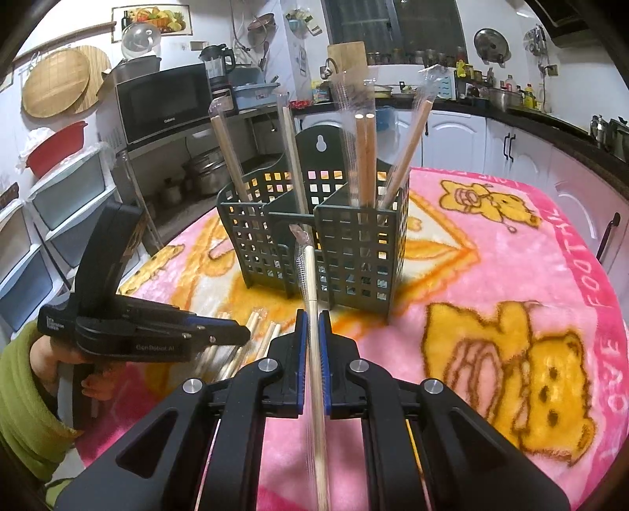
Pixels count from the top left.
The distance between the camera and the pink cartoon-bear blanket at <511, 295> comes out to 193 mm.
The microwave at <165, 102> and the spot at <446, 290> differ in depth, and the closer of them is the spot at <446, 290>.
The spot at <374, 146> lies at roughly 115 mm from the camera.
